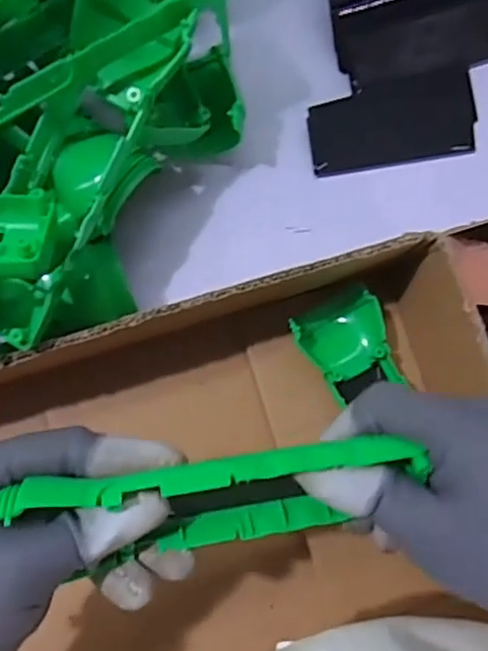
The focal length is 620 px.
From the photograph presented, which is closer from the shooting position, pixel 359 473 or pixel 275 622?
pixel 359 473

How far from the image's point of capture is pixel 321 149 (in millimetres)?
339

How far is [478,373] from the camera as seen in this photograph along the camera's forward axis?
1.011 ft

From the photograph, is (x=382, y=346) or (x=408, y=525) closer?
(x=408, y=525)

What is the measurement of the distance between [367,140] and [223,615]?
282mm

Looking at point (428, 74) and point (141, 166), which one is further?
point (428, 74)

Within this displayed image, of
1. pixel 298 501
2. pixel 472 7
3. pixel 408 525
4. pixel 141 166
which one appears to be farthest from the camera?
pixel 472 7

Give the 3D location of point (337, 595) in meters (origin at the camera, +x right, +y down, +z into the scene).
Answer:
(0.055, 0.158, 0.350)

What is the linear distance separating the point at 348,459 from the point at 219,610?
0.578 feet

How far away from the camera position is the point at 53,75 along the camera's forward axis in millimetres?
266

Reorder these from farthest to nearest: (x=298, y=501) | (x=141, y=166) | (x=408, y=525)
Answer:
(x=141, y=166) > (x=298, y=501) > (x=408, y=525)

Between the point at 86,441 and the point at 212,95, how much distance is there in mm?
190

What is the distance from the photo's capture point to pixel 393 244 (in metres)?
0.313

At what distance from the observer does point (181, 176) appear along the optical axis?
0.340 meters

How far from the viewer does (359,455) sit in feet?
0.757

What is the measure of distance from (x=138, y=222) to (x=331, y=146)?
11.2 cm

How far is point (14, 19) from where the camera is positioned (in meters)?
0.282

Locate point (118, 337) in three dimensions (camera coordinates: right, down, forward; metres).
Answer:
(-0.072, 0.007, 0.358)

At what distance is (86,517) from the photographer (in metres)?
0.227

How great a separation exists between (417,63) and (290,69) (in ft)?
0.225

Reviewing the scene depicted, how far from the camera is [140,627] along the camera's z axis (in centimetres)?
34.6

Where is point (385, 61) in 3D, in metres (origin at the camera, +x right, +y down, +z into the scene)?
(0.076, -0.141, 0.339)
